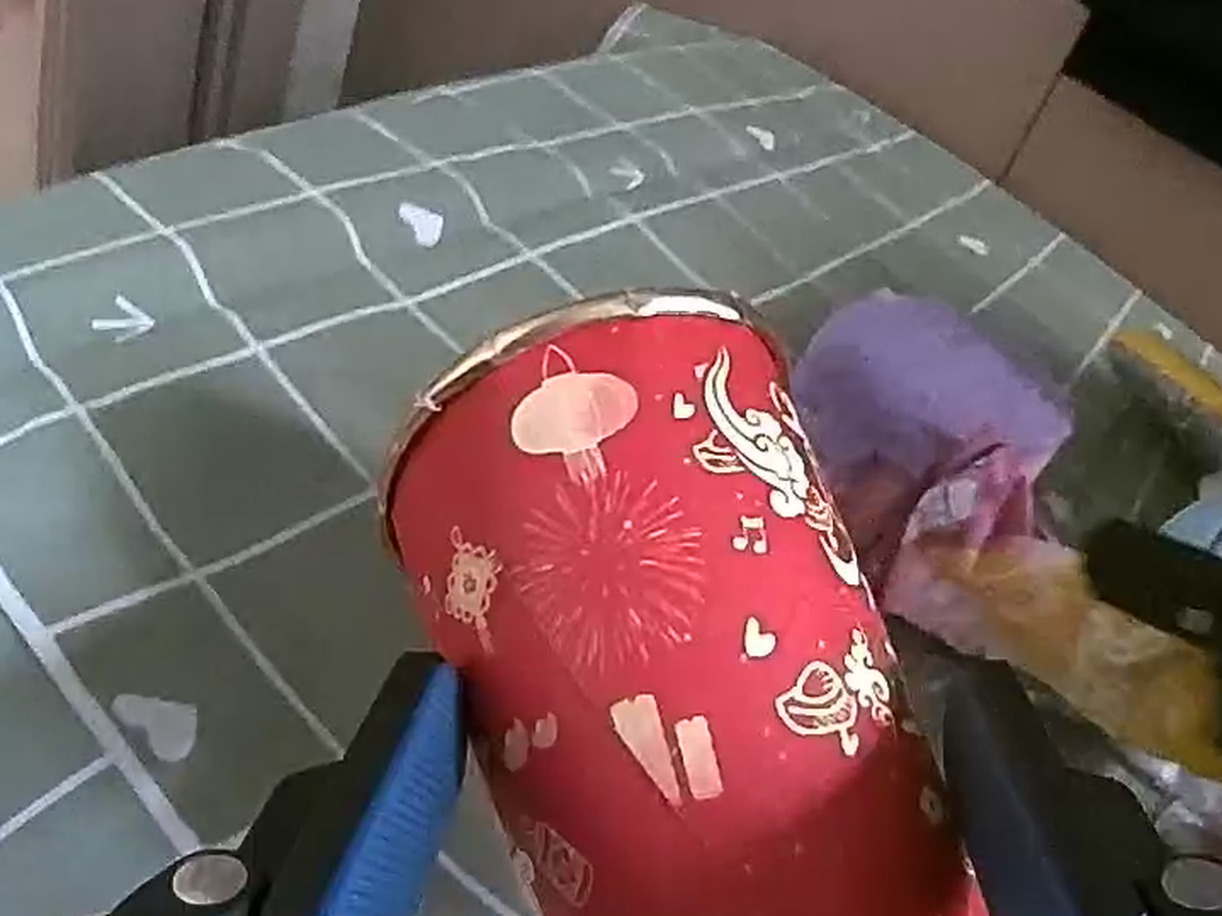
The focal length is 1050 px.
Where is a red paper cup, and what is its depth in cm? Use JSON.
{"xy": [616, 529], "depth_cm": 10.5}
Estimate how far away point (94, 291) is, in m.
0.214
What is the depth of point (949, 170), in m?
0.510
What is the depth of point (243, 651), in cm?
16.8
